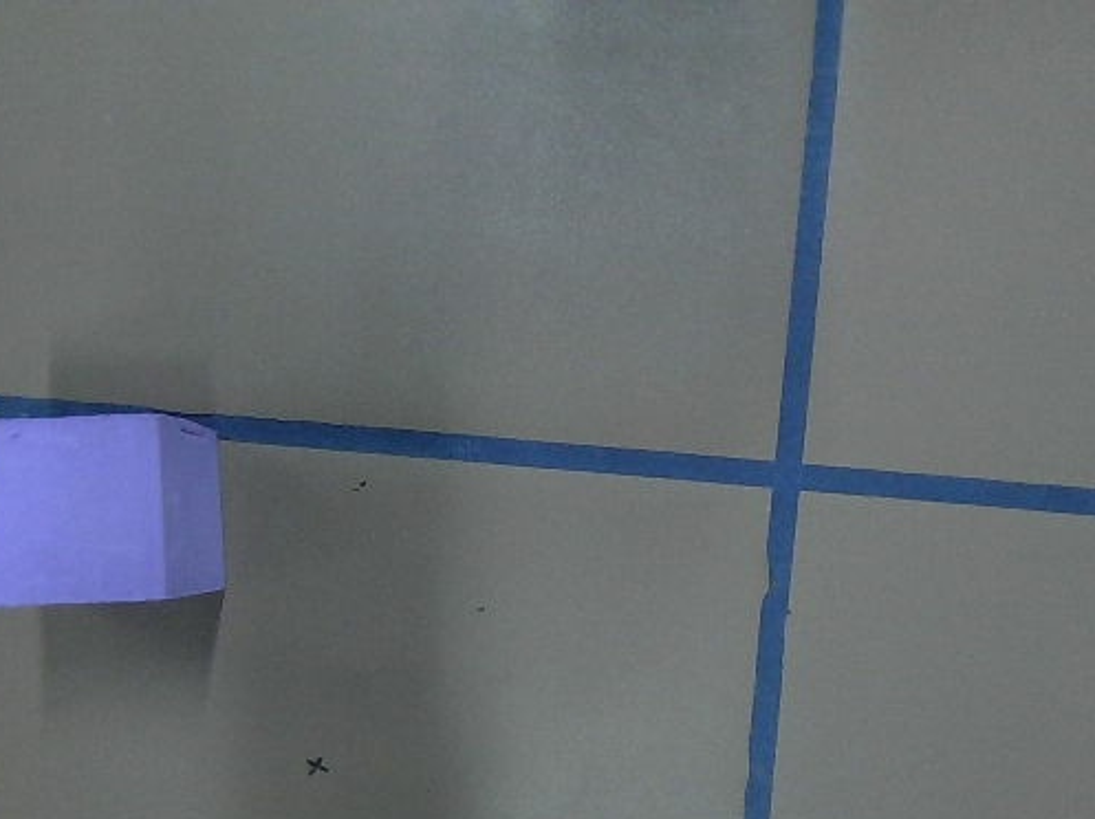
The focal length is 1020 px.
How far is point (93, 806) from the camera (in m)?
0.386
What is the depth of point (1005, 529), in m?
0.385
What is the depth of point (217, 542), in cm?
37.9
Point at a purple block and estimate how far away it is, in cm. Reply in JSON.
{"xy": [100, 505], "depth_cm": 32.5}
